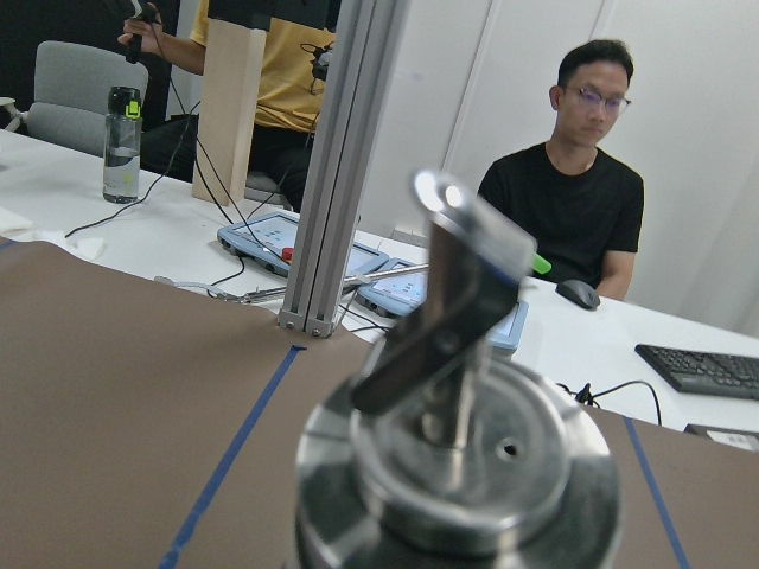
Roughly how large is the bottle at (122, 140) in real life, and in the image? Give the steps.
Actual span ≈ 24.0 cm
Endpoints: (119, 203), (125, 87)
Span in the image = √((125 - 119)² + (203 - 87)²) = 116 px
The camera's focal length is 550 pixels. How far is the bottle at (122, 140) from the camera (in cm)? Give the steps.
Depth = focal length · actual span / span in the image = 550 · 24.0 / 116 = 113.8 cm
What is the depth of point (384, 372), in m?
0.176
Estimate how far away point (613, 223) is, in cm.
153.5
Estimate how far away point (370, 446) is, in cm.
18.6
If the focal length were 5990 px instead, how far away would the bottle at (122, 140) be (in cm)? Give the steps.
Depth = focal length · actual span / span in the image = 5990 · 24.0 / 116 = 1239.3 cm
